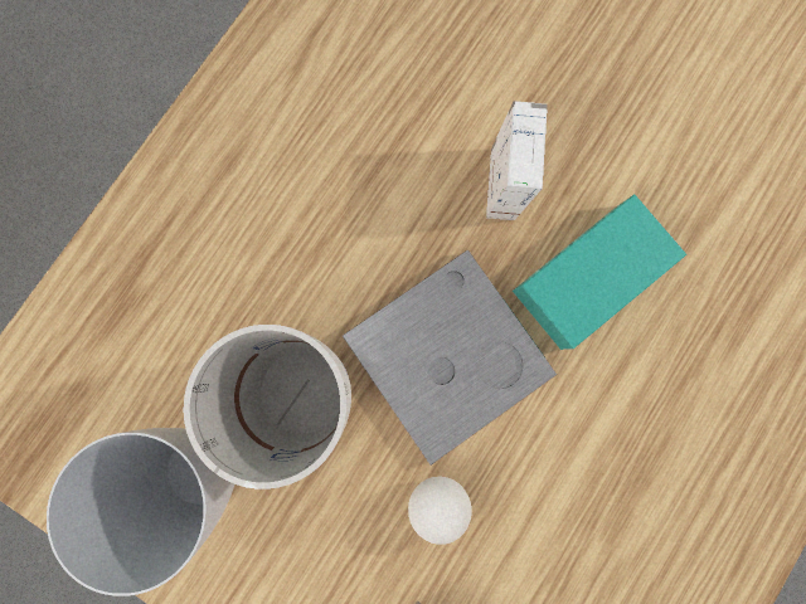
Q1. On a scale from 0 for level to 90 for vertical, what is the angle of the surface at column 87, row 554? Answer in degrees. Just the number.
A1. 86

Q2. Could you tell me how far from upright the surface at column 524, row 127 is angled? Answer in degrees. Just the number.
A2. 90

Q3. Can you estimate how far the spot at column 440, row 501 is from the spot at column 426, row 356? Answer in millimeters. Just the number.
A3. 90

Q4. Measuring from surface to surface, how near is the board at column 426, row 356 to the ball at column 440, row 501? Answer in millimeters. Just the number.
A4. 7

